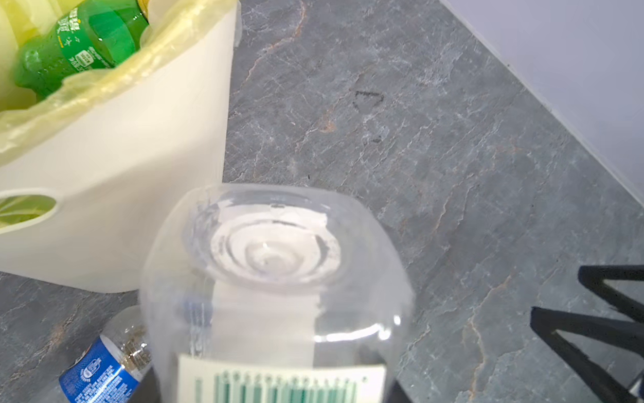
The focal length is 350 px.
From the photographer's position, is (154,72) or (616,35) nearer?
(154,72)

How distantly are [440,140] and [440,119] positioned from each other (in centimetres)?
3.3

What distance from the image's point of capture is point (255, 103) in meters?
0.458

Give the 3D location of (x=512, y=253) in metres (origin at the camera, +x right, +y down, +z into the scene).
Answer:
(0.220, 0.056, 0.468)

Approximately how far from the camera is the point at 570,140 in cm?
55.9

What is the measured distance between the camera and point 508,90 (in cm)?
56.9

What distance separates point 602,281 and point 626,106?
308 mm

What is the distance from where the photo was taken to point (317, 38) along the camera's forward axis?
1.722 ft

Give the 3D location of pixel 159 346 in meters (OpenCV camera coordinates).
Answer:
(-0.033, 0.028, 0.068)

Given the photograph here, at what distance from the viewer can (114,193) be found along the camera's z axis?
14.2 centimetres

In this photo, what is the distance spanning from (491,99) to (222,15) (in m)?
0.520

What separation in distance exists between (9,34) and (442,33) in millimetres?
580

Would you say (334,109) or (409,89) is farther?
(409,89)

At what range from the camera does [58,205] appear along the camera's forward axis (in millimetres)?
122

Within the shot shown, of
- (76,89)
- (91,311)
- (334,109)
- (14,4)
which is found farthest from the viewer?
(334,109)

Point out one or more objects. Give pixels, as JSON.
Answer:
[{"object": "held bottle", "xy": [273, 301]}]

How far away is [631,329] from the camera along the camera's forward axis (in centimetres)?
23.4

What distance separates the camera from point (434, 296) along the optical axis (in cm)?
42.5
